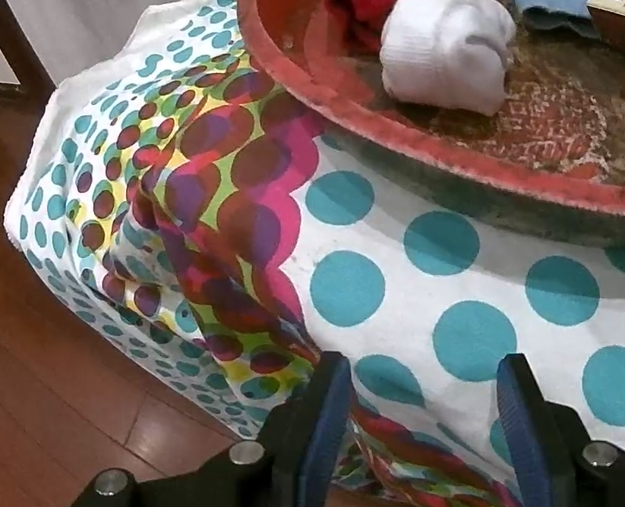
The spot at pixel (x=63, y=505) appears at a camera distance of 0.727 m.
For the spot at pixel (x=61, y=46) versus the spot at pixel (x=549, y=494), closer to the camera is the spot at pixel (x=549, y=494).
The range from the camera to the spot at pixel (x=226, y=320) is 0.226 m.
The actual distance between the spot at pixel (x=549, y=494) and the spot at pixel (x=63, y=505) is close to 0.971 m.
